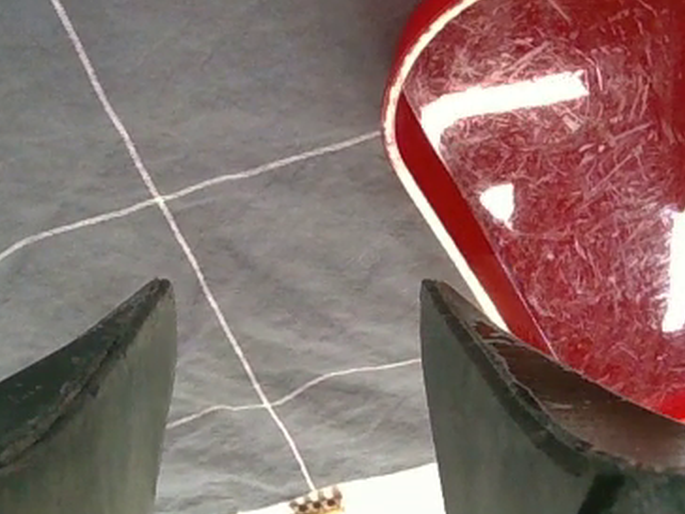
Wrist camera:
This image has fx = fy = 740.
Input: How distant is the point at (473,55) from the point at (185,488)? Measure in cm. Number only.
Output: 18.1
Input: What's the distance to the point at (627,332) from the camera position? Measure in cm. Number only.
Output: 24.8
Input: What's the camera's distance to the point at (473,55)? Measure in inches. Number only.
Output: 6.2
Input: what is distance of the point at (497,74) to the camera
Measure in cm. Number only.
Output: 16.3
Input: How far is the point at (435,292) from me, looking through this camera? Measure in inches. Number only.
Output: 5.4
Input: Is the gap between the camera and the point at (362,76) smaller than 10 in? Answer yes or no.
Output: yes
